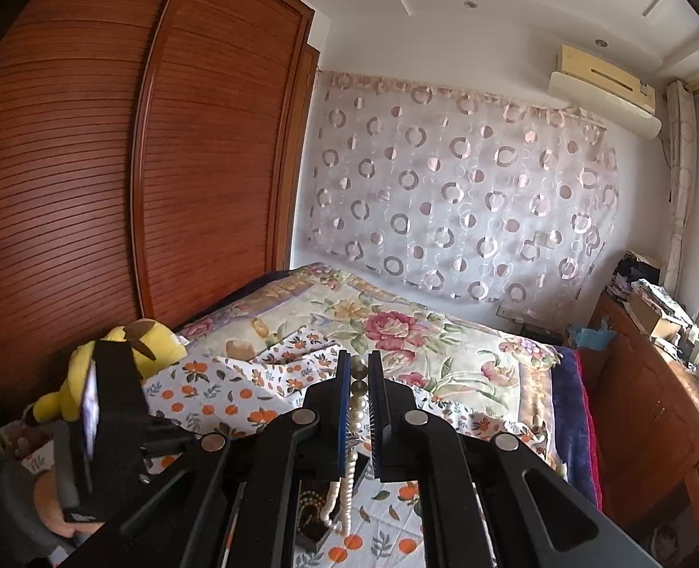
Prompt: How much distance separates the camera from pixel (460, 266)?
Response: approximately 1.956 meters

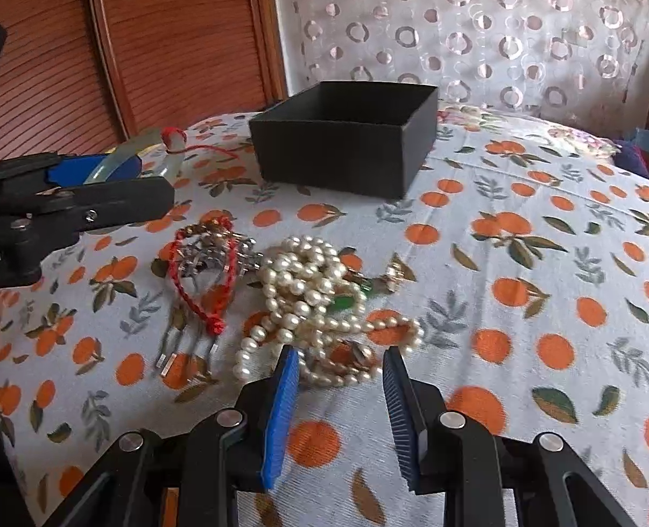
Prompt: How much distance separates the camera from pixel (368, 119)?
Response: approximately 0.312 meters

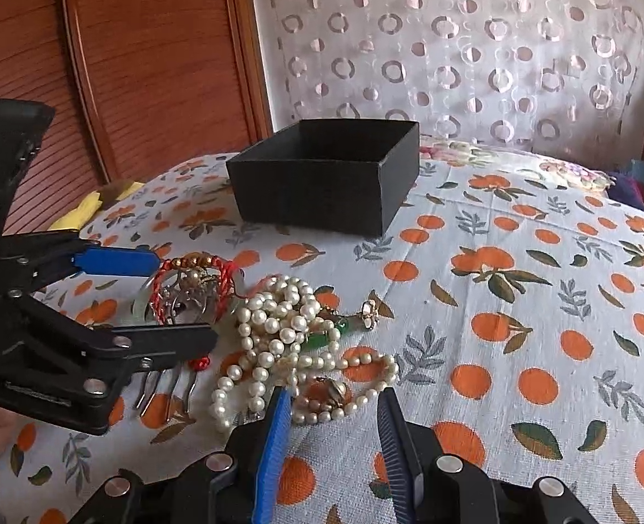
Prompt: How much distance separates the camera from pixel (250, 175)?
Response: approximately 0.255 meters

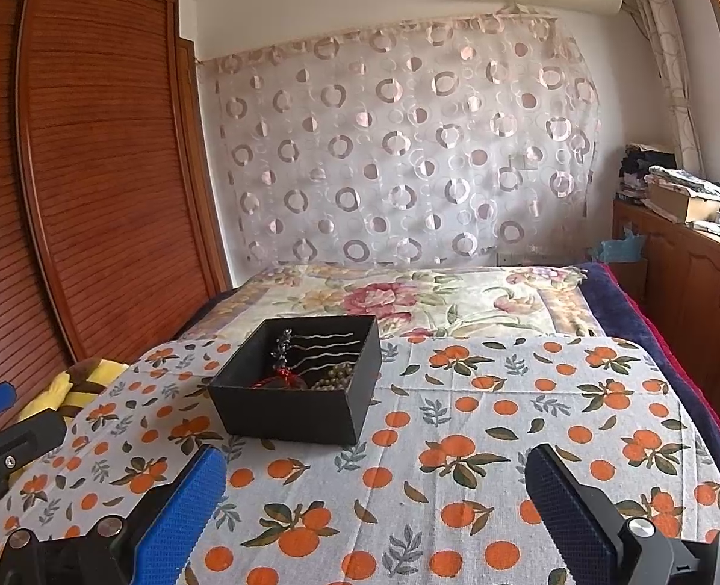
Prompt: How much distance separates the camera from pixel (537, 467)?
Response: approximately 0.090 meters

